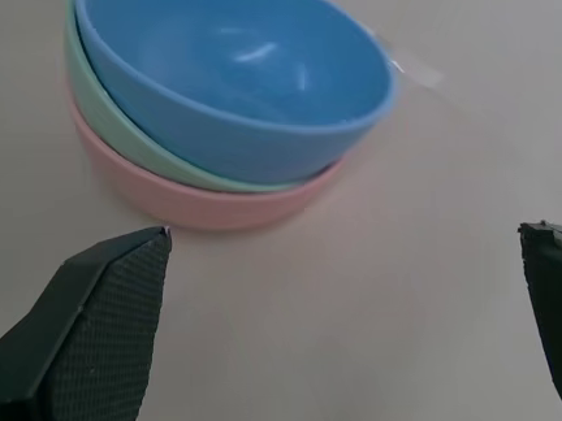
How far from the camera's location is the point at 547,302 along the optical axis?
89 millimetres

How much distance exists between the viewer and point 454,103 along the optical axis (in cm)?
40.3

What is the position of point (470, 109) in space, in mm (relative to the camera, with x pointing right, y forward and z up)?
(153, 404, 81)

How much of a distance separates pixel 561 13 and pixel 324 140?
1.754 ft

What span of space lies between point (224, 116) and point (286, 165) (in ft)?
0.137

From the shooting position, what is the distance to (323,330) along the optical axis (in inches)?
9.64

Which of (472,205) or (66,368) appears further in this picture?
(472,205)

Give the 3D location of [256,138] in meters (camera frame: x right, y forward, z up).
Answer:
(-0.009, 0.199, 0.028)

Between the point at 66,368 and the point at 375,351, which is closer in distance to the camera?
the point at 66,368

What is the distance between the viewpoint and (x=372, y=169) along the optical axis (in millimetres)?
329

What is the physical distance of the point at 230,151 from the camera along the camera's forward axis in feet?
0.671

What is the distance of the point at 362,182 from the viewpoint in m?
0.318

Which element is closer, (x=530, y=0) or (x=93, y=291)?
(x=93, y=291)

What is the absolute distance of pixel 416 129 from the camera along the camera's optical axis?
368mm

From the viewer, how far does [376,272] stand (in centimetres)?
27.6

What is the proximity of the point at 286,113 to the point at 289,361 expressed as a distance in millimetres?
141

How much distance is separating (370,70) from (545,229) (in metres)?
0.198

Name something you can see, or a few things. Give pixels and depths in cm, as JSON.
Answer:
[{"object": "green bowl", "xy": [93, 83], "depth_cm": 20.6}, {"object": "pink bowl", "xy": [200, 205], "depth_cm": 22.8}]
